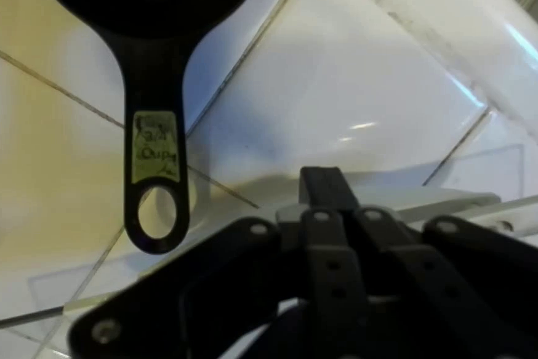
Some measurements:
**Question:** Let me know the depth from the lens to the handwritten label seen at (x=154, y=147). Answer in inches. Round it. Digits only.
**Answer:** 6

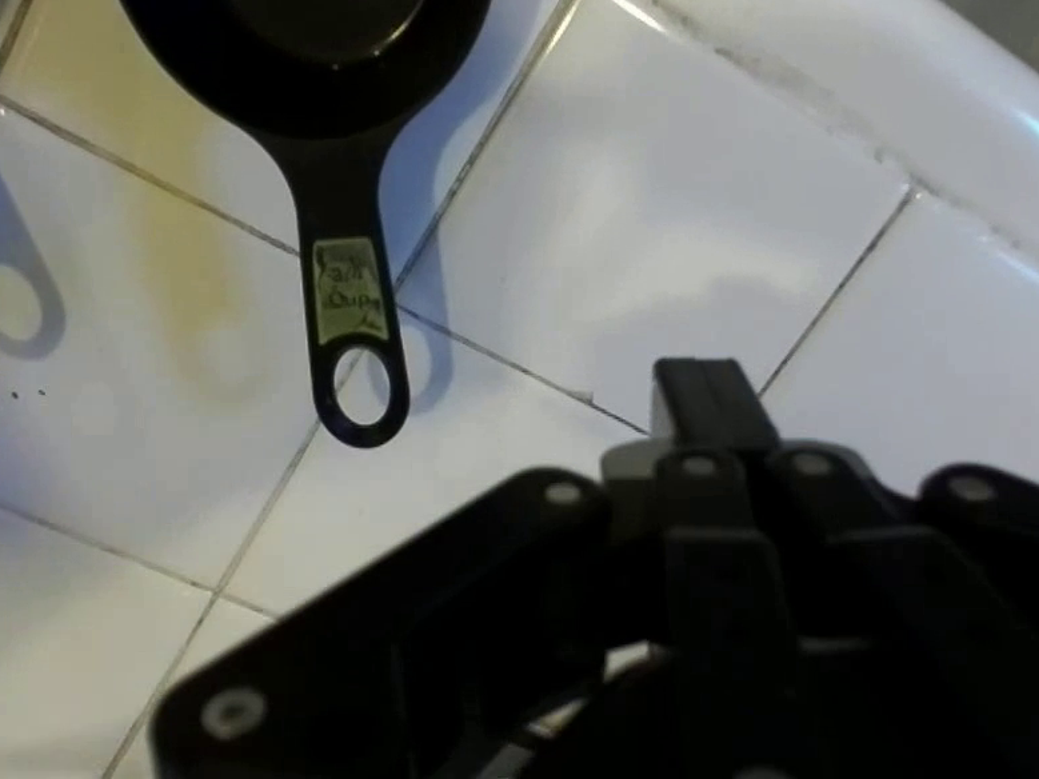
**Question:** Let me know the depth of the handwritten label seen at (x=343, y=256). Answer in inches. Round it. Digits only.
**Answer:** 9

